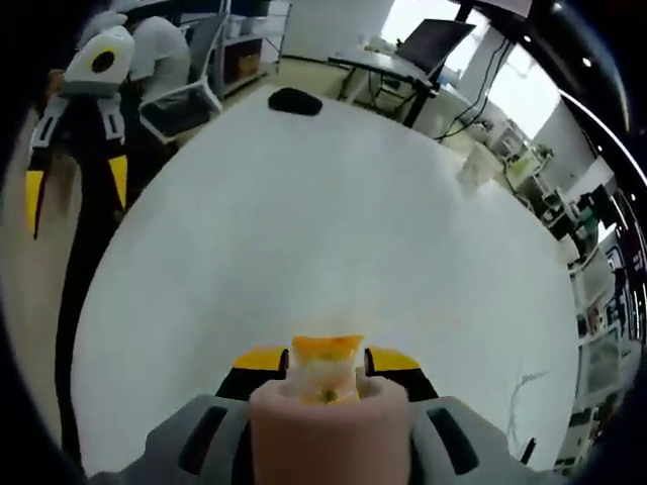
[INFO] the orange-yellow food at [326, 369] camera distance (millimeters): 137
[INFO] point [420, 198] camera depth (millimeters): 280
[INFO] lens-to-point [361, 254] distance (millimeters): 212
[INFO] camera-to-point [182, 158] distance (millimeters): 221
[INFO] point [425, 354] depth (millimeters): 176
